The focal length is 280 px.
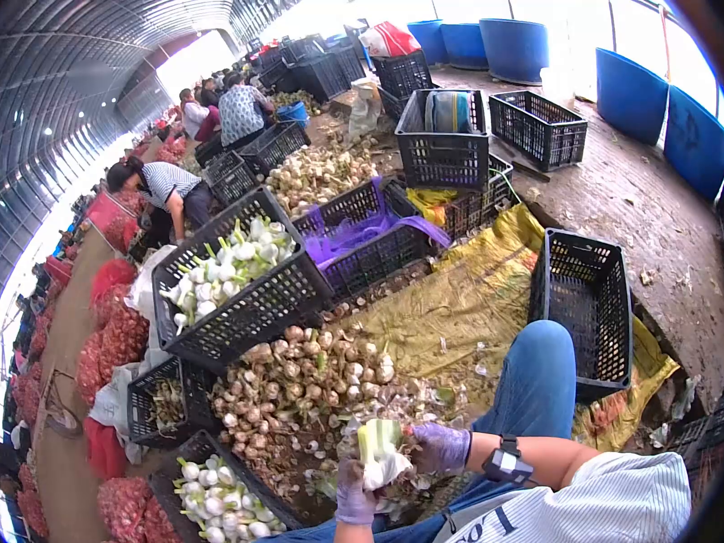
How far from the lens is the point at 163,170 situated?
4.462 ft

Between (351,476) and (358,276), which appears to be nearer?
(351,476)

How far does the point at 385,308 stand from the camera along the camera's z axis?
952 millimetres

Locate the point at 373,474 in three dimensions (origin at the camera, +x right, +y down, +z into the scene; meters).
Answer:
(0.023, 0.277, 0.306)

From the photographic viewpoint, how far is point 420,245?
0.99 m

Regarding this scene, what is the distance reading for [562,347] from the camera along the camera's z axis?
1.262ft

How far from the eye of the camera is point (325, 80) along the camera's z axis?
2.34 metres

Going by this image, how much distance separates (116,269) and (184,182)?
1252 mm

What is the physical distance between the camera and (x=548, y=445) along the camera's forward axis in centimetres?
26.9

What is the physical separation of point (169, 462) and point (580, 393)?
1.23 meters

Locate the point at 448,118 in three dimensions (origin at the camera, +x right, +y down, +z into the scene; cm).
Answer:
(29.6, -50.7, 79.1)

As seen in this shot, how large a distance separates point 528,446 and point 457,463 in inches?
4.15

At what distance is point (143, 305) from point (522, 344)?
1.38 m

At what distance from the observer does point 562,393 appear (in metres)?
0.35

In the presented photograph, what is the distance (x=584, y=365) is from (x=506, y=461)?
0.64m

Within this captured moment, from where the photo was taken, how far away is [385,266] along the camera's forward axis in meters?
1.00

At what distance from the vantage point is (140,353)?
1.24 meters

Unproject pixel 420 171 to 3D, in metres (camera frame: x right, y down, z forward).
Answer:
(0.204, -0.344, 0.902)

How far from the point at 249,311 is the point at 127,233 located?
234.2 centimetres
